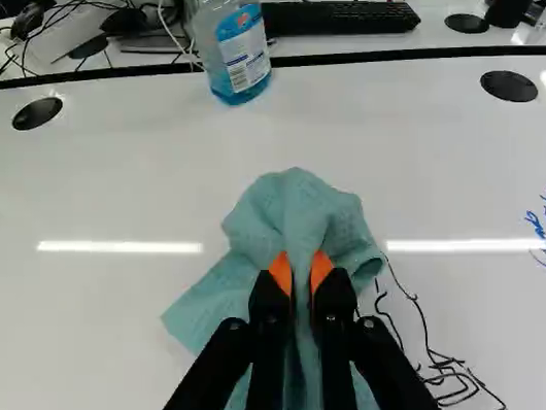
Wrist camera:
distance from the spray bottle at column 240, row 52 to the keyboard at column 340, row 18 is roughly 0.264 m
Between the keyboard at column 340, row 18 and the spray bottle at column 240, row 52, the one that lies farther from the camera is the keyboard.
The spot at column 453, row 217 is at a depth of 0.265 m.
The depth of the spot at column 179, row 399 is 0.090 m.
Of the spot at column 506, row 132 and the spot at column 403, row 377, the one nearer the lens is the spot at column 403, row 377.
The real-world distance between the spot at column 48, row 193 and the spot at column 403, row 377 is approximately 0.464 m.
